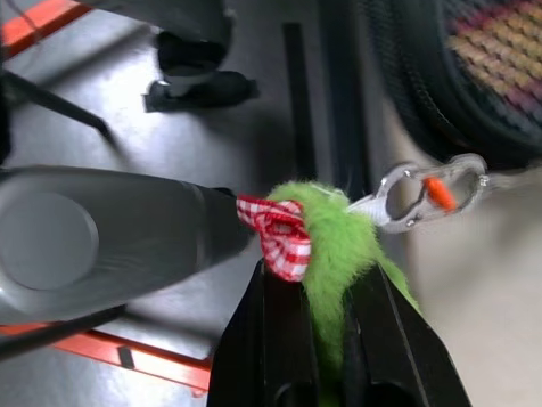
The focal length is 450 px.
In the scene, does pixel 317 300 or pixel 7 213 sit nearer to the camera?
pixel 317 300

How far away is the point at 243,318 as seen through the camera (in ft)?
0.242

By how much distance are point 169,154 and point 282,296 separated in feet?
2.755

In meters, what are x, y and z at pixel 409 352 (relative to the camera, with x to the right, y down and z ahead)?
(0.021, 0.023, 0.068)

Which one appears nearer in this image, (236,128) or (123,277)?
(123,277)

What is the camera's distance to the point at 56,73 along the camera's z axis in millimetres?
892

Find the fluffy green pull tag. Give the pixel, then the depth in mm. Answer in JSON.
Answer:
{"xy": [347, 241], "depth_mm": 80}

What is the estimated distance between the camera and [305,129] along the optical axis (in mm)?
863

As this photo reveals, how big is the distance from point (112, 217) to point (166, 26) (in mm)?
306

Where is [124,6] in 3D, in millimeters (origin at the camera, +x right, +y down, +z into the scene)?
(-135, -182, 418)

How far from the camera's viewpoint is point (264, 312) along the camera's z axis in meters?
0.071

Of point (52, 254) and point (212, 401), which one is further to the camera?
point (52, 254)

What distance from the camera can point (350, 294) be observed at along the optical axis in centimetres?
7.3

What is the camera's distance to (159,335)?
32.73 inches

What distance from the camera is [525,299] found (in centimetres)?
15.5

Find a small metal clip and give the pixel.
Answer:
(416,194)

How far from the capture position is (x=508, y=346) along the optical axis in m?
0.155

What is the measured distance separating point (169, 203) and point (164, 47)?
13.04 inches

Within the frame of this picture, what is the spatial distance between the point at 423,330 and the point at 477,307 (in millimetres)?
97
